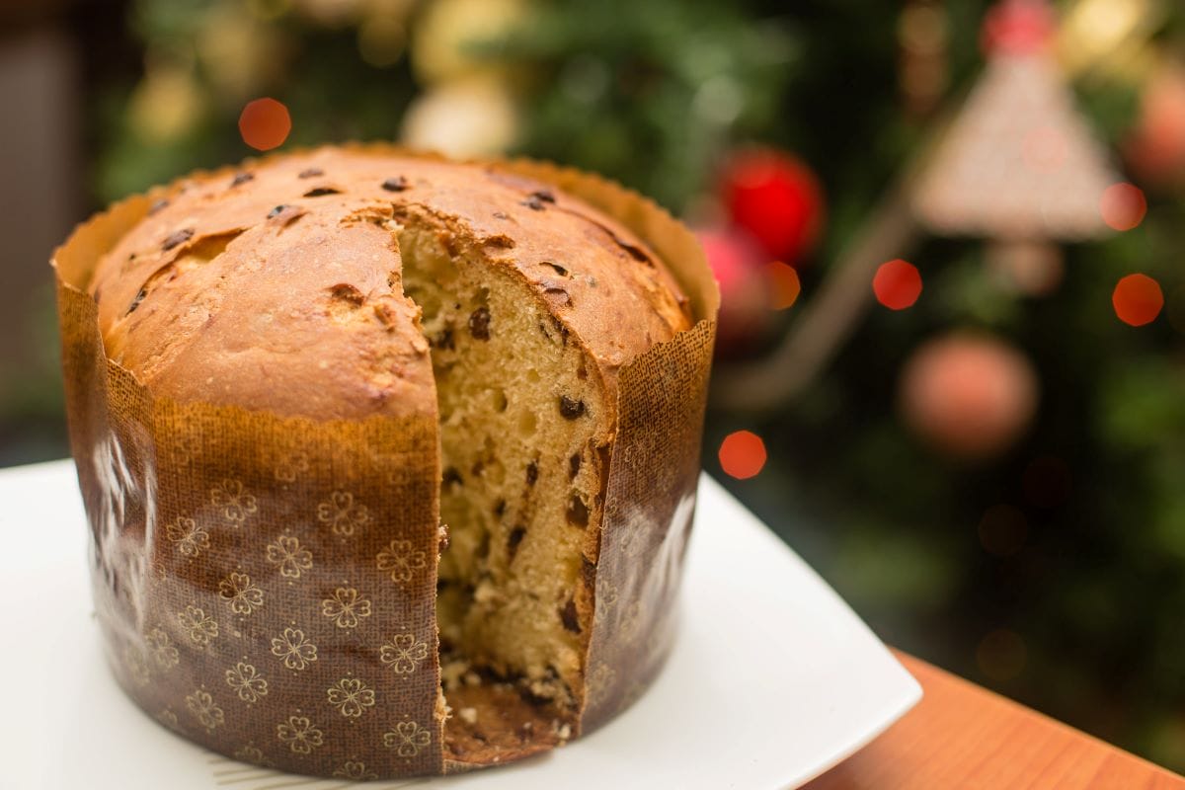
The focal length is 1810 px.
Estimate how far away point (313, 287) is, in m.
0.508
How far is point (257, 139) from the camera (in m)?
0.822
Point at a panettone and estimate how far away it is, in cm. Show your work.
Location: (383, 451)
Endpoints: (75, 441), (695, 465)
Apparent size = √((695 - 75)² + (465 - 441)²) = 620 px
True size ≈ 18.0 cm
Distance from the camera = focal length × true size / apparent size = 1810 × 18.0 / 620 = 52.5 cm
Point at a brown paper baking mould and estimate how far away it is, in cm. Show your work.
Location: (348, 534)
Endpoints: (91, 577), (693, 482)
Apparent size = √((693 - 91)² + (577 - 482)²) = 609 px
True size ≈ 17.1 cm
Distance from the camera = focal length × true size / apparent size = 1810 × 17.1 / 609 = 50.8 cm
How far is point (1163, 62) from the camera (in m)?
0.734
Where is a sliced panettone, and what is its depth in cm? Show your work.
Location: (434, 349)
Endpoints: (245, 168), (587, 704)
Apparent size = √((587 - 245)² + (704 - 168)²) = 636 px
True size ≈ 19.2 cm
Distance from the camera = focal length × true size / apparent size = 1810 × 19.2 / 636 = 54.6 cm
